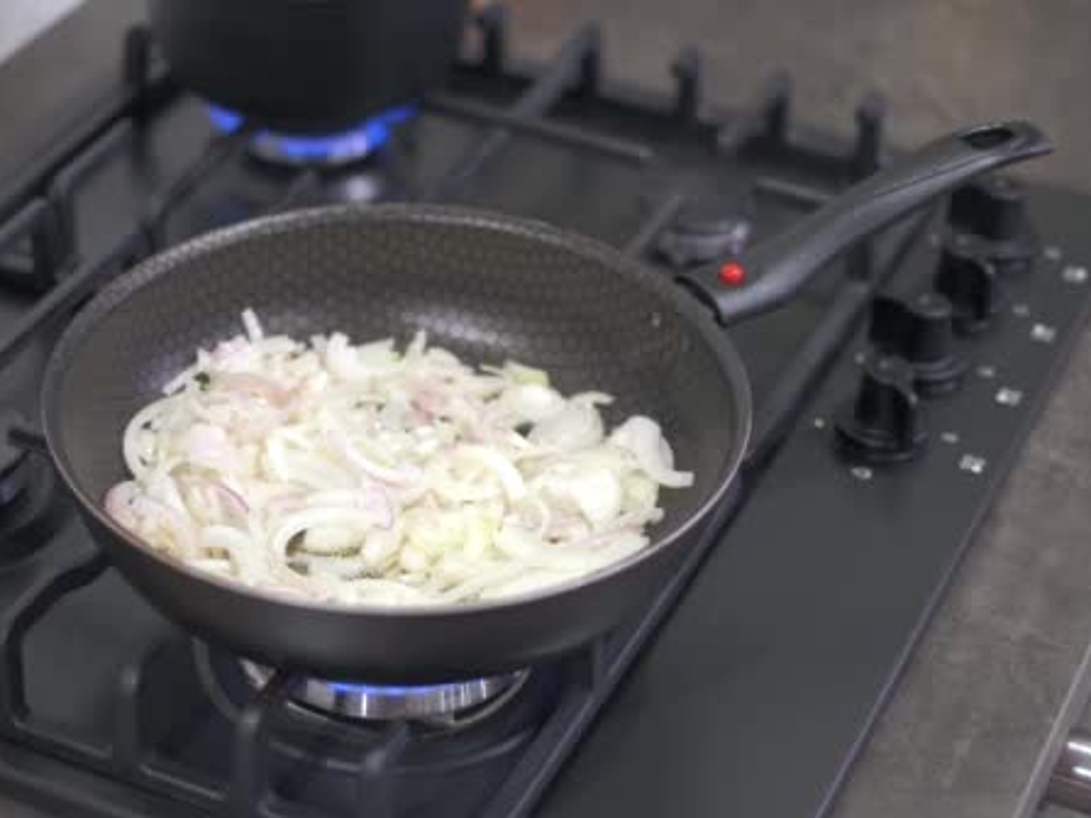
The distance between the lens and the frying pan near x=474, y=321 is 1.4 m.
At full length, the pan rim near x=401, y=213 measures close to 0.3 m.
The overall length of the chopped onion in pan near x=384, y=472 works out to 0.2 m.
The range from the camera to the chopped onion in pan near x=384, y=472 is 1.3 m.
